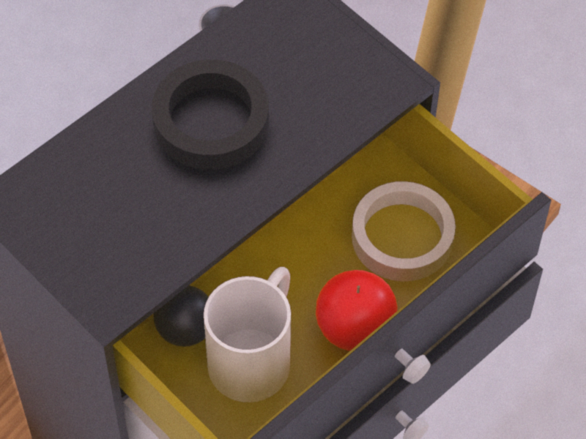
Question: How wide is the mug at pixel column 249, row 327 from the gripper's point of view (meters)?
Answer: 0.07 metres

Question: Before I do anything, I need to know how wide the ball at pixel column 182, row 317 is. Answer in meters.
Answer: 0.05 metres

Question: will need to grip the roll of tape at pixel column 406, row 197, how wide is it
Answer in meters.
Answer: 0.10 metres

